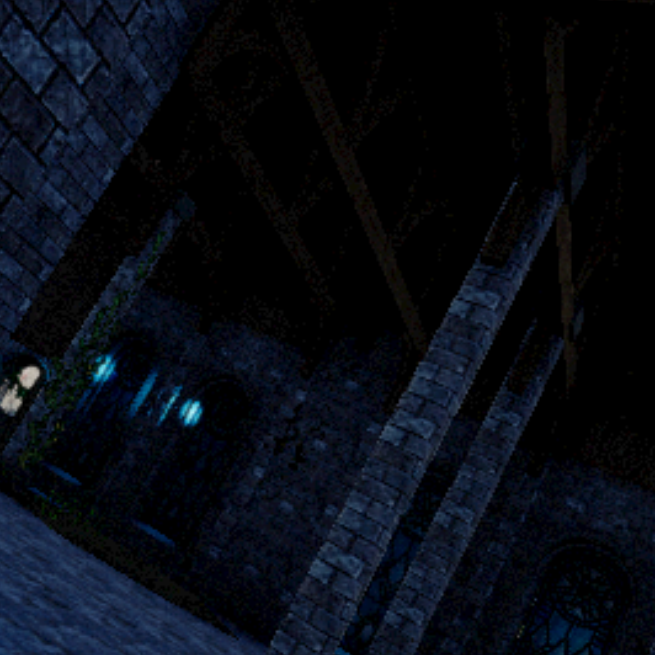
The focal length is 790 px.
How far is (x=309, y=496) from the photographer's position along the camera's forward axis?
16853mm

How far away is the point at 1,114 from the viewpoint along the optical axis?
3.06 metres

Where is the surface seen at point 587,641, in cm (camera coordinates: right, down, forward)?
(427, 546, 1500)

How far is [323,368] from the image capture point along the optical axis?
18.1m

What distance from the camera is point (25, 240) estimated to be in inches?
272

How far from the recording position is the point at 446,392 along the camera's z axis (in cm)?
889

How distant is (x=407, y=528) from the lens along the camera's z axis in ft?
54.2

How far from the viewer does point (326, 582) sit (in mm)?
8281

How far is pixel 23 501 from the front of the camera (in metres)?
14.0

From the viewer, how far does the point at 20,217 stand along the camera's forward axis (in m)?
6.77

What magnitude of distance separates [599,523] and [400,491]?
8.09m

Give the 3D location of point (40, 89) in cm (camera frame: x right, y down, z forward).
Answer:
(-124, -102, 320)

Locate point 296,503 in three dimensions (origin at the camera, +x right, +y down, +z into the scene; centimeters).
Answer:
(-81, 371, 1685)
